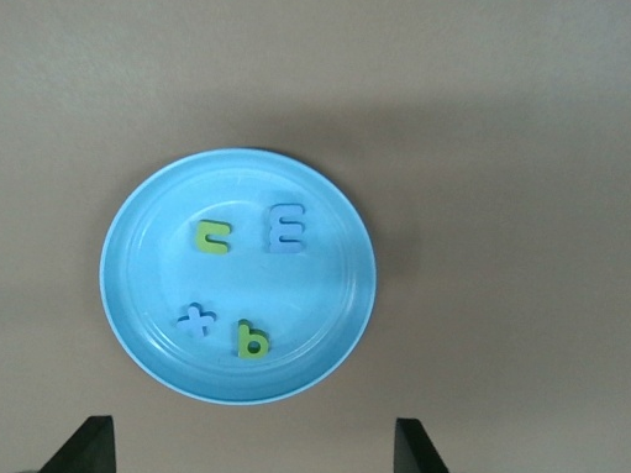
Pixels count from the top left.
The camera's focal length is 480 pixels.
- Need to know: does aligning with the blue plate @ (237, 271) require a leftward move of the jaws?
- Yes.
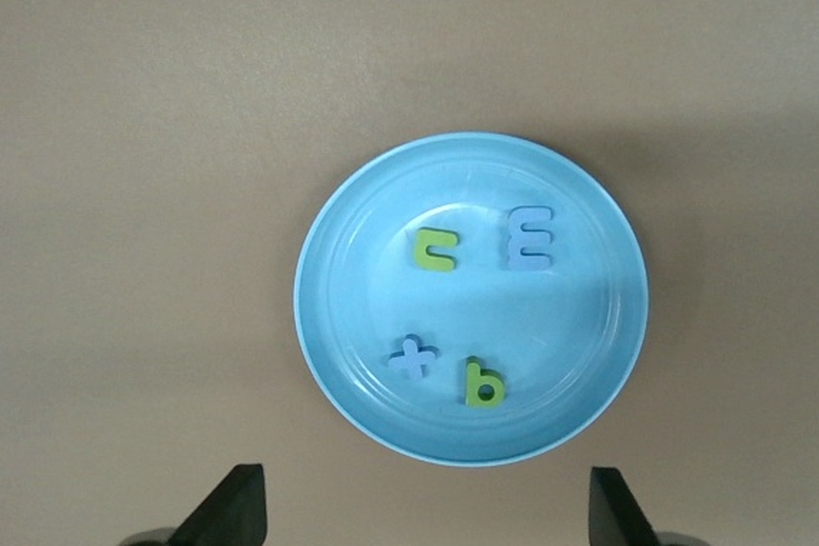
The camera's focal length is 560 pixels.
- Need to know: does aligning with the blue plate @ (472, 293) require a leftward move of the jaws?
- No.
